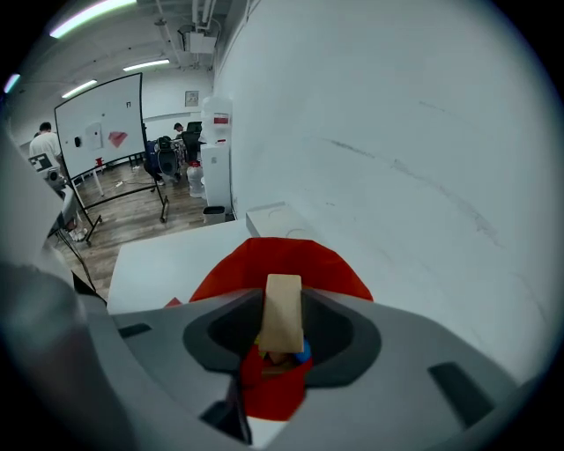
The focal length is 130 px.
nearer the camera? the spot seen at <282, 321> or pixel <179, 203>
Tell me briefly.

I'd say the spot seen at <282, 321>.

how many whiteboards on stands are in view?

There is one whiteboard on a stand.

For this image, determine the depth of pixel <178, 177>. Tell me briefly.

I'd estimate 214 cm.

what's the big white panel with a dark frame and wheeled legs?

a rolling whiteboard

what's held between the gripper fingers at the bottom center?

a tan rectangular block

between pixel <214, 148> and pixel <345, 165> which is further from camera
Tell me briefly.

Pixel <214, 148>, it's more distant.

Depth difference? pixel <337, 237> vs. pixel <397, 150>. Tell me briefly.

14 cm.

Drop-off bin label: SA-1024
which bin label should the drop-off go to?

SA-1024

